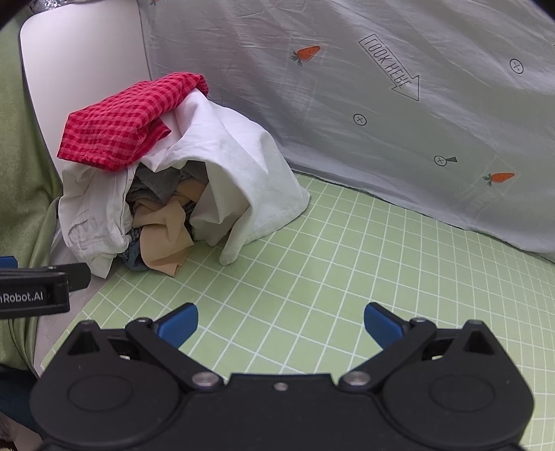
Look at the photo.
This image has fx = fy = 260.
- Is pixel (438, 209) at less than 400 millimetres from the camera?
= No
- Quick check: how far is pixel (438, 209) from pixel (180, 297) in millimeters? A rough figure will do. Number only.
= 559
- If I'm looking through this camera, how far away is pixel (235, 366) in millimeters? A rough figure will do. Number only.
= 291
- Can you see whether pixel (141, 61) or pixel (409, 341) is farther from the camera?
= pixel (141, 61)
